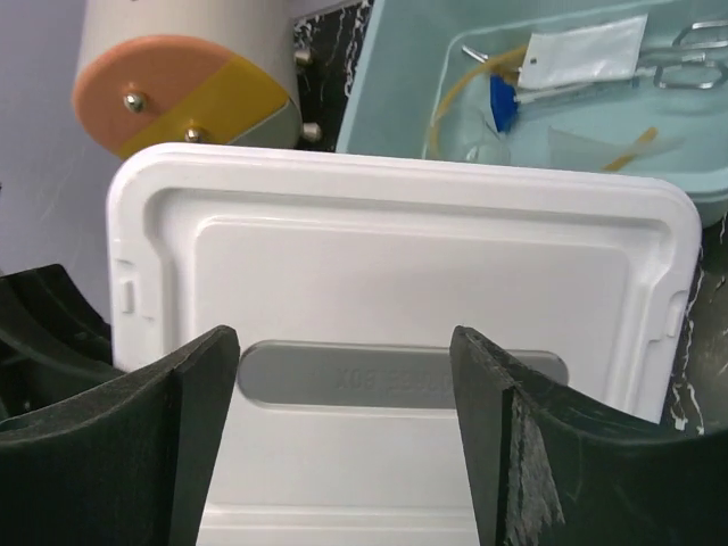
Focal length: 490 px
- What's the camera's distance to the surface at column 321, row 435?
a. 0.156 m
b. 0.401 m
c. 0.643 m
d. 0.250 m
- d
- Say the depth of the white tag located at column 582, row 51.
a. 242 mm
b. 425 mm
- b
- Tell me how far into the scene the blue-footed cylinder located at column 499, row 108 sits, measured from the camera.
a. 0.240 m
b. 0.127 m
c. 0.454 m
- c
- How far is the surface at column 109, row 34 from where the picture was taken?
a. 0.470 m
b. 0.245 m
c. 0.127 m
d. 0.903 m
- a
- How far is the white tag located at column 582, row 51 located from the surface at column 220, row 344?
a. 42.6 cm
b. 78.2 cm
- a
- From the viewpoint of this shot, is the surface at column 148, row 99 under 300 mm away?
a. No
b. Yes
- a
